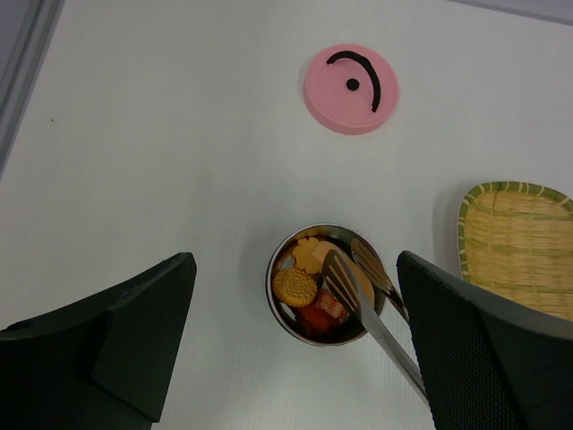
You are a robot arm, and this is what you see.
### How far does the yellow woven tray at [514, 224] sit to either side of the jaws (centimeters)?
right 27.4 cm

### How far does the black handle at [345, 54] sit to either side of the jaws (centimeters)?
right 6.4 cm

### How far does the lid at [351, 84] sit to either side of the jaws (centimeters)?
right 7.2 cm

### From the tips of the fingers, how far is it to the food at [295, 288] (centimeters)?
21.6 cm

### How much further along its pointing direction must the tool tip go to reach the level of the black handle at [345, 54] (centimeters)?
36.4 cm

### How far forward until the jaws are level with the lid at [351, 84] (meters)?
0.332 m

